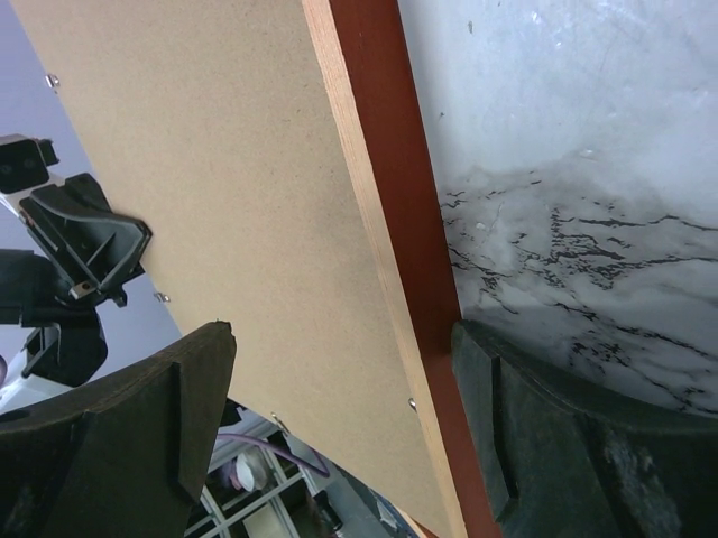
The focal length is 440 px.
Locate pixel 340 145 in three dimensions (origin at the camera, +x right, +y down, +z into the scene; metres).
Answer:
(-0.007, -0.040, 0.139)

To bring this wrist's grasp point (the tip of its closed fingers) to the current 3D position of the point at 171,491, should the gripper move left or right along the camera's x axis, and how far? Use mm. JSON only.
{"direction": "left", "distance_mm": 37}

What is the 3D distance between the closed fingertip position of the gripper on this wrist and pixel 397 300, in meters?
0.02

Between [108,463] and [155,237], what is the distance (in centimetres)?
28.9

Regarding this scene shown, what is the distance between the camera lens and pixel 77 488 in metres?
0.07

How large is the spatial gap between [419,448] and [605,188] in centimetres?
15.6

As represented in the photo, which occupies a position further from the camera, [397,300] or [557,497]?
[397,300]

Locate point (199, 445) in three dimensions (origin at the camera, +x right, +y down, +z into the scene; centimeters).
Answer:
(-4.2, 4.5, 11.4)

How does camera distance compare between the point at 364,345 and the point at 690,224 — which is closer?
the point at 690,224

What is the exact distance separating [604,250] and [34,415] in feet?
0.36

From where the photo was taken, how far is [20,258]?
0.41 meters

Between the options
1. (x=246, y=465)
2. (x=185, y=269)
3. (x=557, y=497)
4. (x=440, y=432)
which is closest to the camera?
(x=557, y=497)

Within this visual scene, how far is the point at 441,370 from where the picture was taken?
15.3cm

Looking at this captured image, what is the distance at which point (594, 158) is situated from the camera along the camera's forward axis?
85 millimetres

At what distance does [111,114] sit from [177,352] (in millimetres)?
235

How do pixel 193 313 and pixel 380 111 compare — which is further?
pixel 193 313

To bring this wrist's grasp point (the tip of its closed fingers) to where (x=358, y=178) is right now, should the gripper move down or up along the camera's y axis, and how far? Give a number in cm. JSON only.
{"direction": "up", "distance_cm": 4.6}

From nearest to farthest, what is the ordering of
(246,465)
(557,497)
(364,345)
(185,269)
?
(557,497), (364,345), (185,269), (246,465)

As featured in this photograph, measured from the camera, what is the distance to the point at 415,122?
0.403 ft

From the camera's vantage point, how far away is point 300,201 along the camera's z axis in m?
0.17

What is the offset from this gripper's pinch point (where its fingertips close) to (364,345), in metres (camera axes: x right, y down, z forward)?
(0.007, 0.013, 0.043)

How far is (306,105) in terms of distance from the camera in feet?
0.47

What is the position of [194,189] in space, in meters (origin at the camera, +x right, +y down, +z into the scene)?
(-0.092, -0.045, 0.241)

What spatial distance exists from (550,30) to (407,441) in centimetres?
17.9

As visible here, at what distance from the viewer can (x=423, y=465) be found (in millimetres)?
210

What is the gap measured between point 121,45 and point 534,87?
0.723 feet

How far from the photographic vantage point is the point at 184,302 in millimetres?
366
